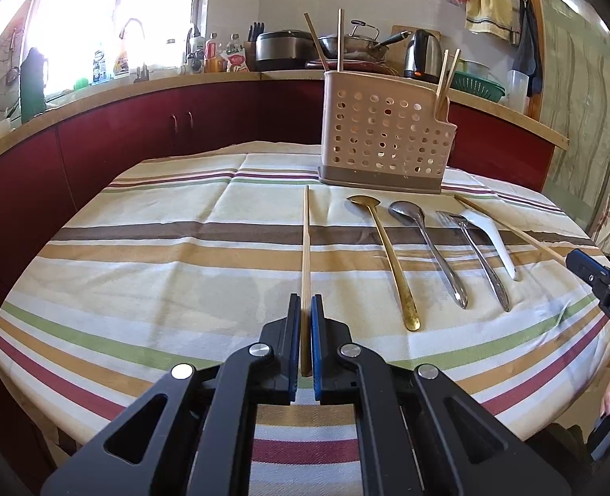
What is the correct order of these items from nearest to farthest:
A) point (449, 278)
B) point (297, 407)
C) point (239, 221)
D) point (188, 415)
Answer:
1. point (188, 415)
2. point (297, 407)
3. point (449, 278)
4. point (239, 221)

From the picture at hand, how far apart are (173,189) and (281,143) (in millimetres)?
316

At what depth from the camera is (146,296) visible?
5.89 inches

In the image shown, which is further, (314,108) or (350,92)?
(314,108)

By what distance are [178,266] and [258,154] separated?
0.28 meters

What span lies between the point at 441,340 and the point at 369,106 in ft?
0.82

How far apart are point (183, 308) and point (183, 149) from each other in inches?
28.25

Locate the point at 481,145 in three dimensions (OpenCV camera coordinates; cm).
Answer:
(52.0, -29.8, 54.3)

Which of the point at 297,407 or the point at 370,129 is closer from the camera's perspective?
the point at 297,407

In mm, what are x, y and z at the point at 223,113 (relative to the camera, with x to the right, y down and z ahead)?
(-294, -477, 753)

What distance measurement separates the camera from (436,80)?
0.63m

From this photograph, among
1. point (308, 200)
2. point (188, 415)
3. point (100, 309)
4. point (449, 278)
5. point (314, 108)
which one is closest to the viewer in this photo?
point (188, 415)

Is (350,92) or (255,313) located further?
(350,92)

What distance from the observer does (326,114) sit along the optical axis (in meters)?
0.26

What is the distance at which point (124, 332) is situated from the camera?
0.403ft

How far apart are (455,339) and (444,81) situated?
35.0cm

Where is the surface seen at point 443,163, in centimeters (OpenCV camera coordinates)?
(19.3, -11.7, 29.1)

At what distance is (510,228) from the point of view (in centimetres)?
25.1

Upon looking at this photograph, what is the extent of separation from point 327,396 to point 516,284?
223 mm

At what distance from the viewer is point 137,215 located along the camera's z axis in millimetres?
235

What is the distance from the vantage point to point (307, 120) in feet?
2.70

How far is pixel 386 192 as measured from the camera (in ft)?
0.99

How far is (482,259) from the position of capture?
0.626ft
